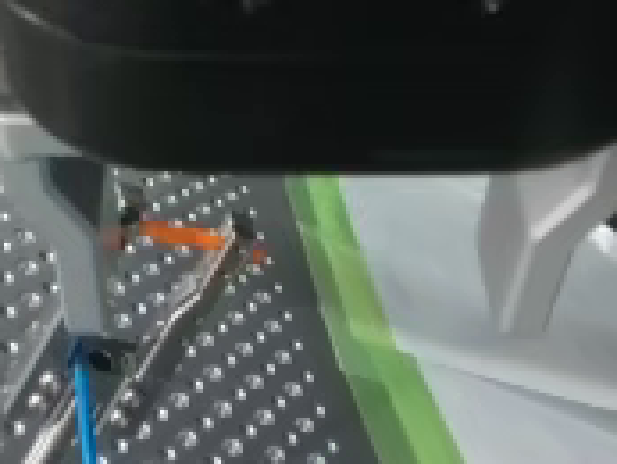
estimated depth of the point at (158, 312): 466 millimetres
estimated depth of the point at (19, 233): 460 millimetres
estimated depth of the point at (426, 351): 556 millimetres
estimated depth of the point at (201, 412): 429 millimetres
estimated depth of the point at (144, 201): 513 millimetres
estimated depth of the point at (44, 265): 449 millimetres
